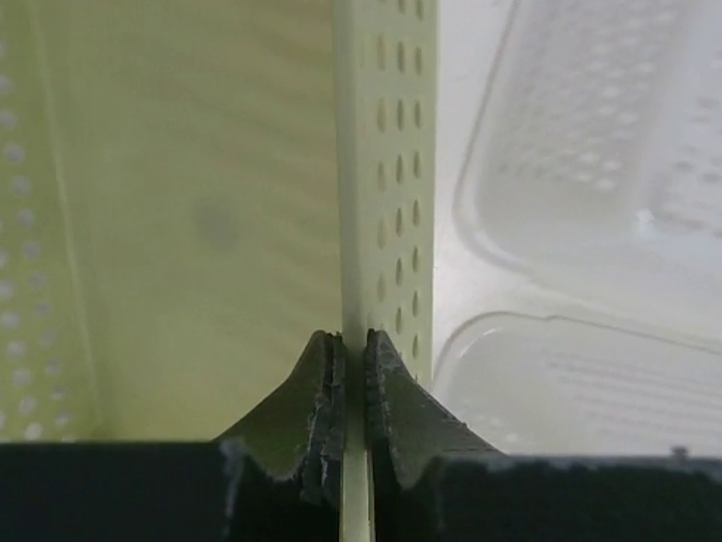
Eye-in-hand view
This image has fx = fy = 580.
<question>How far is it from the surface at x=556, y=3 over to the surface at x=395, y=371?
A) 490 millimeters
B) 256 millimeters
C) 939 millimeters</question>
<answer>B</answer>
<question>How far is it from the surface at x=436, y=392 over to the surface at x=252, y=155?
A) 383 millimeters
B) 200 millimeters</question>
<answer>B</answer>
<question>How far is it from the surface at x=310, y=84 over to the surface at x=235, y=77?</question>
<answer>29 millimeters</answer>
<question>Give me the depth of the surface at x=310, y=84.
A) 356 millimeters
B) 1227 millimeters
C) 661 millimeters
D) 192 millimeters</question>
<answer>D</answer>
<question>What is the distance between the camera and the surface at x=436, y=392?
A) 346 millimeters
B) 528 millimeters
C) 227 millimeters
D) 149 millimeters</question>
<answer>A</answer>
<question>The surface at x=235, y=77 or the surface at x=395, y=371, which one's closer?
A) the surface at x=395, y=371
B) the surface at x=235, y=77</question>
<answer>A</answer>
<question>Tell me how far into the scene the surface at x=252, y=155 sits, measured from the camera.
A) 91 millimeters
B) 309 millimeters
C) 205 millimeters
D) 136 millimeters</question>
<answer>C</answer>
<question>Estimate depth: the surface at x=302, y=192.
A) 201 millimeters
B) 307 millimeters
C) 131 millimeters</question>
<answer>A</answer>
